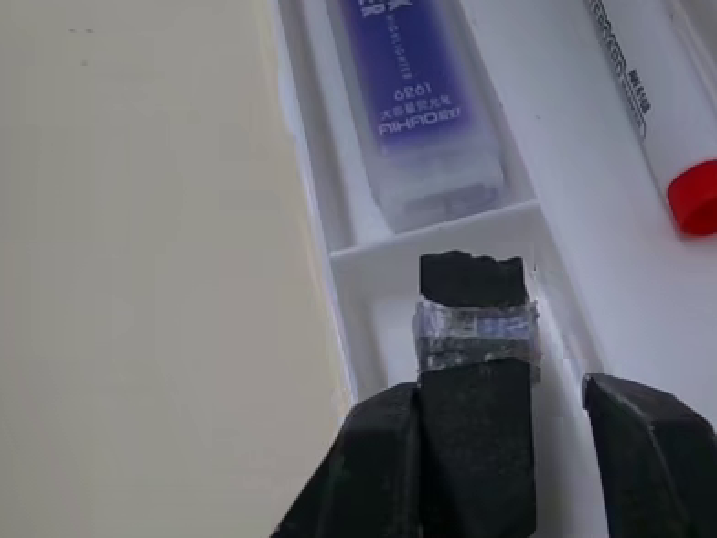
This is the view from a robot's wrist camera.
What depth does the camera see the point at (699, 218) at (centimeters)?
It's roughly 12.5 cm from the lens.
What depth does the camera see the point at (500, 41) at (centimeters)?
It's roughly 16.1 cm from the lens.
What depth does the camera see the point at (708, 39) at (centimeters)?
It's roughly 14.8 cm from the lens.
